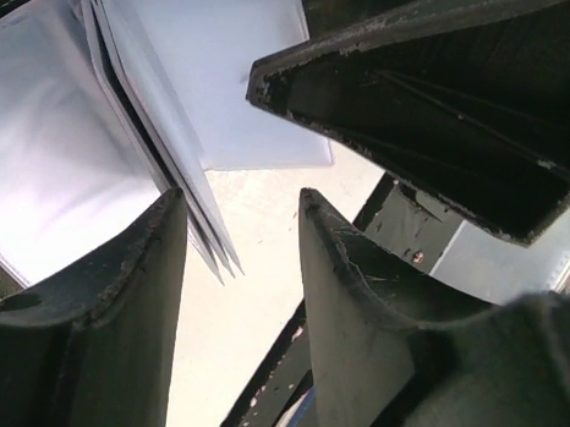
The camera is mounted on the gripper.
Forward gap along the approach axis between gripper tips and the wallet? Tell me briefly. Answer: Estimated 4.0 centimetres.
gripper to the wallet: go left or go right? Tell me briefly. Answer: left
